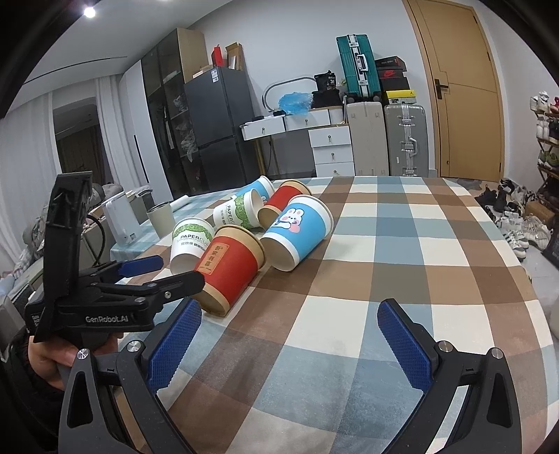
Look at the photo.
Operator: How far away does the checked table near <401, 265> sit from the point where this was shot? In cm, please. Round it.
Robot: 23 centimeters
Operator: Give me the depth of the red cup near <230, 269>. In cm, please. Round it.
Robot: 22 centimeters
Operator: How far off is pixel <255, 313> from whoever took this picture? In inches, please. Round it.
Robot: 9 inches
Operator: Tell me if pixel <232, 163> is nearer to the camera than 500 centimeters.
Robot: yes
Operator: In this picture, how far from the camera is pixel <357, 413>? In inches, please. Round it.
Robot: 4 inches
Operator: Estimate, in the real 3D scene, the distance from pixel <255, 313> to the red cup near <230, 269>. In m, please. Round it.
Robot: 0.05 meters
